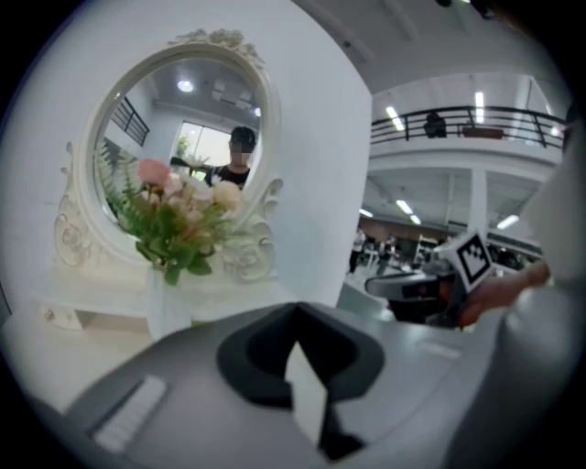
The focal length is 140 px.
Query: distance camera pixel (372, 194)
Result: ~3793 mm
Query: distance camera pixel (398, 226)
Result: ~5159 mm
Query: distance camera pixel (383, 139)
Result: ~2429 mm
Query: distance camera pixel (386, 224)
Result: ~5370 mm
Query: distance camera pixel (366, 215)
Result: ~5093 mm
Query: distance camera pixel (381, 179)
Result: ~2901 mm
